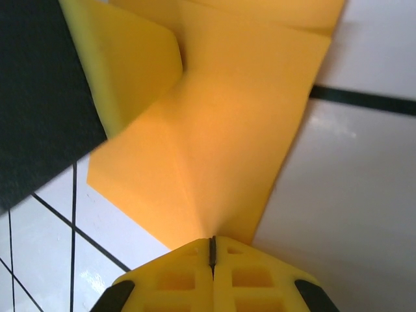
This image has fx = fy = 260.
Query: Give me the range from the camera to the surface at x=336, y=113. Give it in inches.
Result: About 2.7 in
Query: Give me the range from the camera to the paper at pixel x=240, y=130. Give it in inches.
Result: About 3.3 in
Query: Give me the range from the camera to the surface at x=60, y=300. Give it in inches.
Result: About 7.2 in
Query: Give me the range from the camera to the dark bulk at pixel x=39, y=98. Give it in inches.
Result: About 2.3 in
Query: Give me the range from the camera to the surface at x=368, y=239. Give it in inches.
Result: About 2.7 in
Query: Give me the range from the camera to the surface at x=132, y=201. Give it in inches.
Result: About 4.7 in
